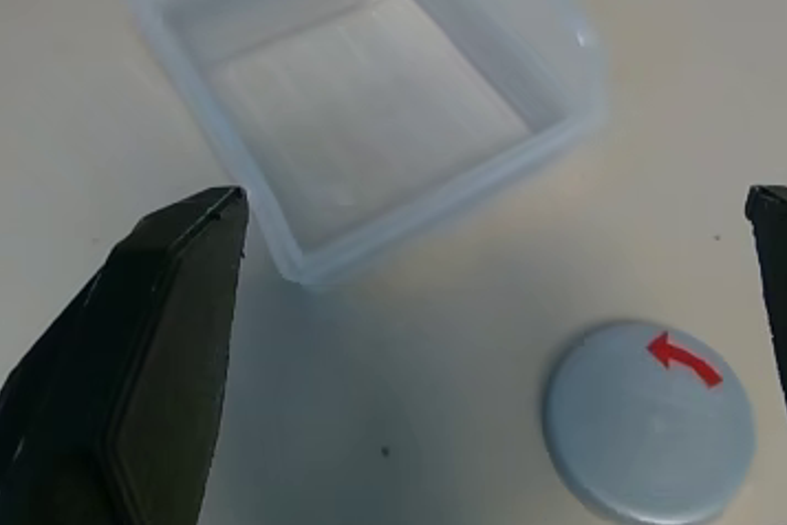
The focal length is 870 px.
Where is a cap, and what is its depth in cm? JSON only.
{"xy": [651, 429], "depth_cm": 21.8}
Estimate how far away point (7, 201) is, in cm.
26.2
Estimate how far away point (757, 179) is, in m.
0.27
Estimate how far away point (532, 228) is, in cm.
25.8
